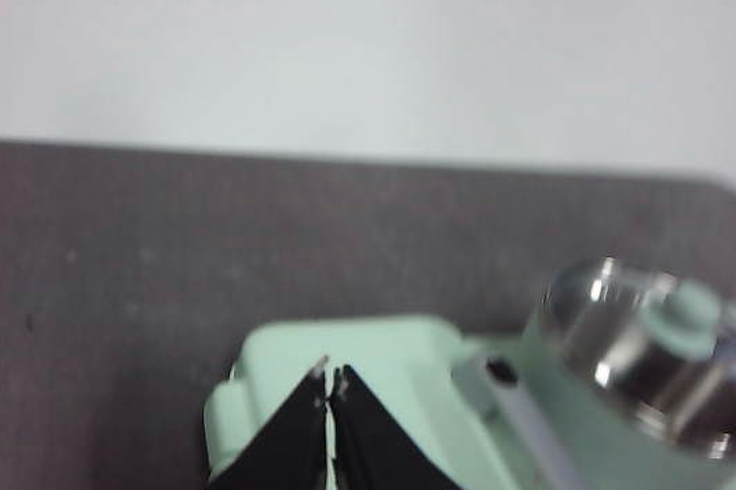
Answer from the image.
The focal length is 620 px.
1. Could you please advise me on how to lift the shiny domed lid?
Grip it gently by the knob on top and lift it straight up, taking care in case it is hot.
2. Are my finger tips less than 20 cm off from the point near x=651, y=459?
no
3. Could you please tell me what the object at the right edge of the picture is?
It looks like a small pale green appliance or pot with a shiny, silvery domed top and a green knob.
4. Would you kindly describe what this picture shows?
This blurry picture shows a mint green item with a shiny domed top and a knob, beside a flat mint green piece, on a dark surface in front of a pale background, with the dark tips of a gripper at the bottom.
